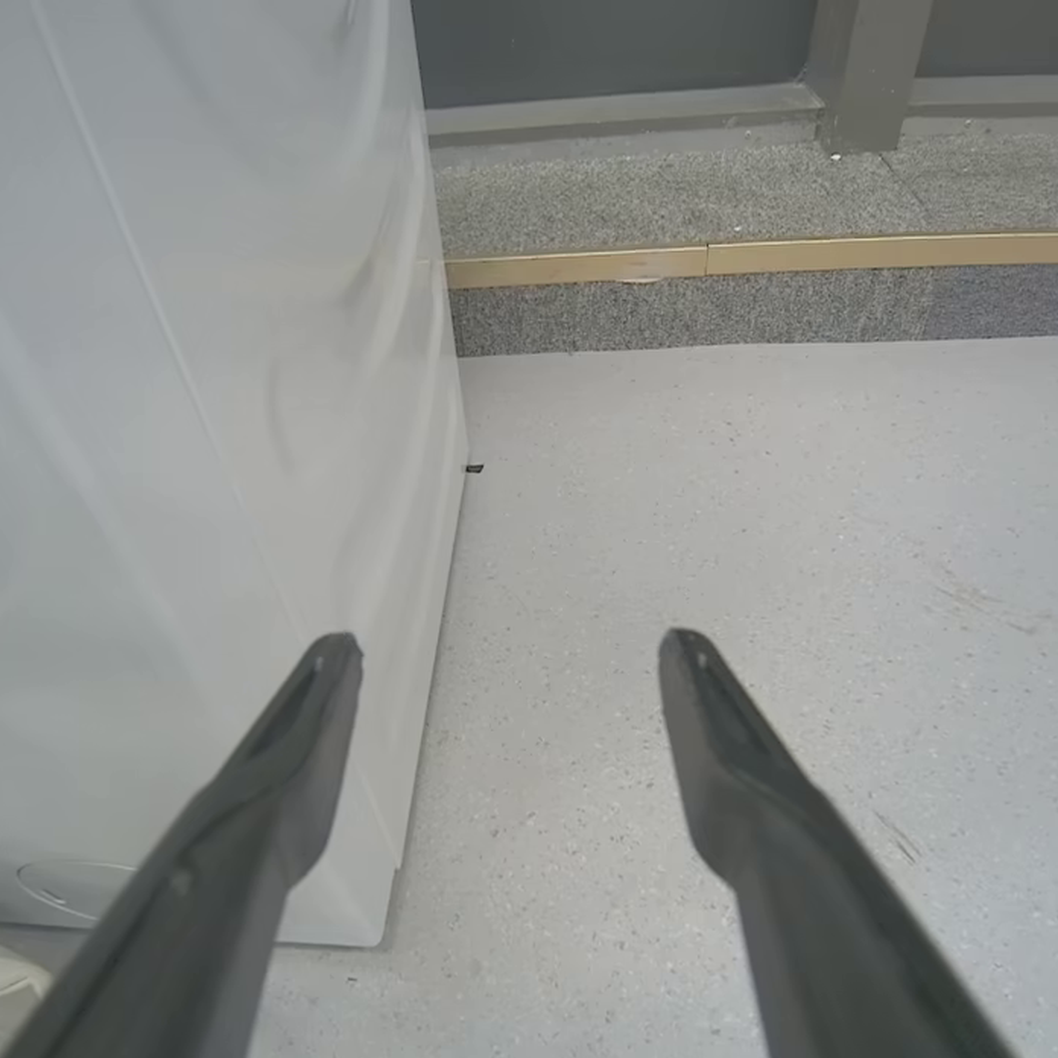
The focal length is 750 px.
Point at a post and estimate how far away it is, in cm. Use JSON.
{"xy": [848, 63], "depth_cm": 82.1}
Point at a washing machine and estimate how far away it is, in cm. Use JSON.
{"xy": [3, 420], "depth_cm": 14.6}
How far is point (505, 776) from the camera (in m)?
0.48
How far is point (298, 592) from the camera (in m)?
0.28
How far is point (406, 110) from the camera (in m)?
0.48
